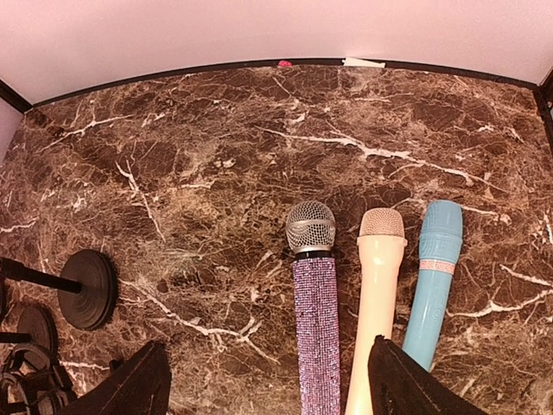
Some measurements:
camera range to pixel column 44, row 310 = 35.4 centimetres
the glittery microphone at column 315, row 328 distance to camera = 24.4 centimetres
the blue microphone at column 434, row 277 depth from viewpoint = 23.9 centimetres
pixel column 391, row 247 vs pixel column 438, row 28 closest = Pixel column 391, row 247
